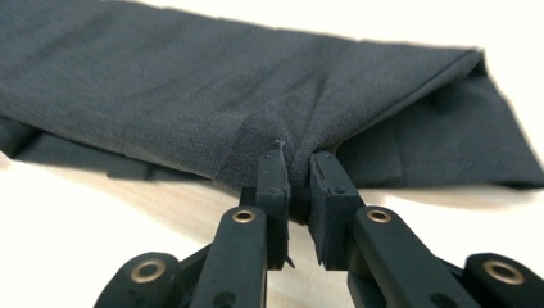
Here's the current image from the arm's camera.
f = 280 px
Input: Give a pixel on the cloth, and its distance along the optical axis in centimeters.
Output: 193,96, 18.0 centimeters
